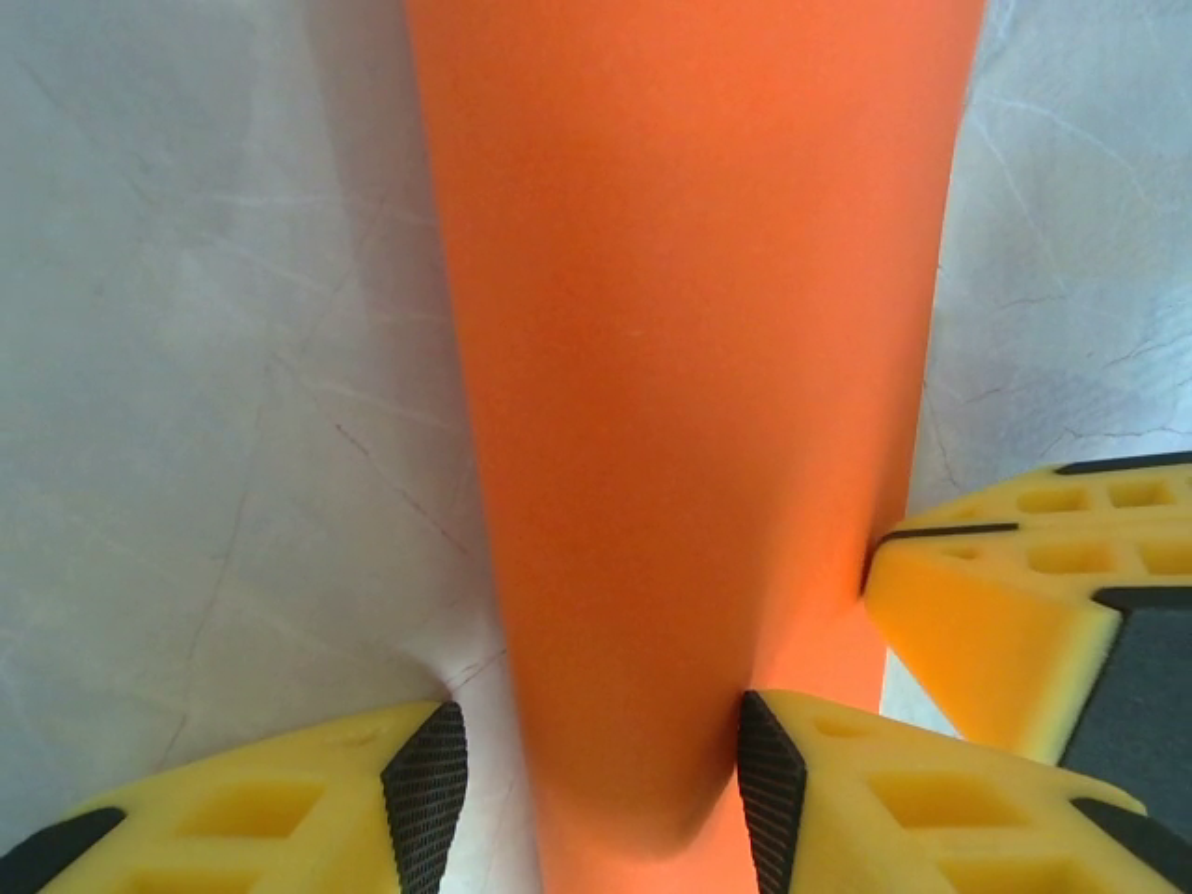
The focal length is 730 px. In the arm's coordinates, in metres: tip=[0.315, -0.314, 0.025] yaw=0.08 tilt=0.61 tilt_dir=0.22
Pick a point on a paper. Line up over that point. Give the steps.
Paper: at (690, 336)
Going straight down, the gripper lands at: (591, 726)
Gap right in the picture ≈ 0.013 m
Gap up in the picture ≈ 0.048 m
Picture right, in the arm's axes = (cos(yaw), sin(yaw)) = (cos(0.08), sin(0.08)) = (0.997, 0.080)
Picture up, in the arm's axes = (-sin(yaw), cos(yaw)) = (-0.080, 0.997)
Move = gap right × picture right + gap up × picture up = 0.013 × (0.997, 0.080) + 0.048 × (-0.080, 0.997) = (0.009, 0.049) m
Goal = tip + move = (0.315, -0.314) + (0.009, 0.049) = (0.324, -0.265) m
Distance to move = √(0.009² + 0.049²) = 0.050 m
Lined up before the move (within 0.02 m)? 0.050 ≥ 0.02, so no
